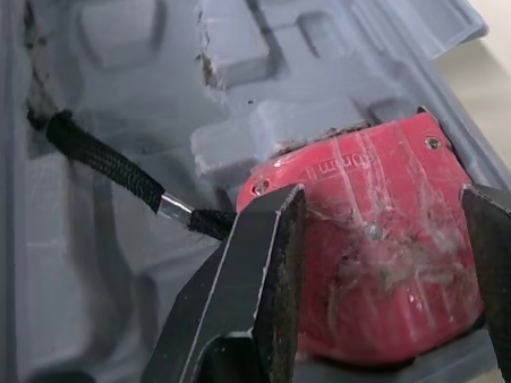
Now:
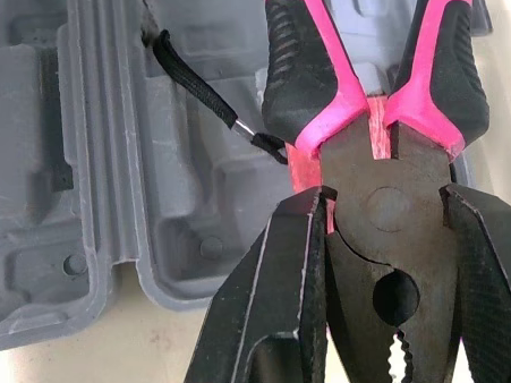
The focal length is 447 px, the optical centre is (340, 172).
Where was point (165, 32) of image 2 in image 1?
[67, 111]
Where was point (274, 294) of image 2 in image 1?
on the gripper
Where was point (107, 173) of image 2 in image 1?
out of view
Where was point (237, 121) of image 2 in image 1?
[164, 197]
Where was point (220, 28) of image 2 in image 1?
[141, 98]
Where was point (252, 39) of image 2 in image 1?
[184, 103]
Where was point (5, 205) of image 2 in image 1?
out of view
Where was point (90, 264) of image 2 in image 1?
out of view
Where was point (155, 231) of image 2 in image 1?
out of view
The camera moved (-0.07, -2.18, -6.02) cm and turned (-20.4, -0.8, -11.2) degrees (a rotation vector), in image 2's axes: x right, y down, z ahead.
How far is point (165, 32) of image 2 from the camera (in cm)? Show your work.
Match in image 1: (67, 111)
Lens distortion: small
With the camera's turn undone = (67, 111) rotated by (20.4, 0.8, 11.2) degrees = (72, -128)
Parallax in y = -128 - 32 = -160 px
Pixels from centre = -128 - 172 = -300 px
Depth = (focal length × move down - pixels from centre × move ahead) / parallax = (447 × (-2.18) - (-300) × (-6.02)) / (-160) = (-974.46 - 1806) / (-160) = -2780.46 / (-160) = 17.4 cm
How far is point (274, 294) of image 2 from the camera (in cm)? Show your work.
Match in image 1: it moves with the camera, so can't triangulate
Estimated depth ≈ 6.2 cm
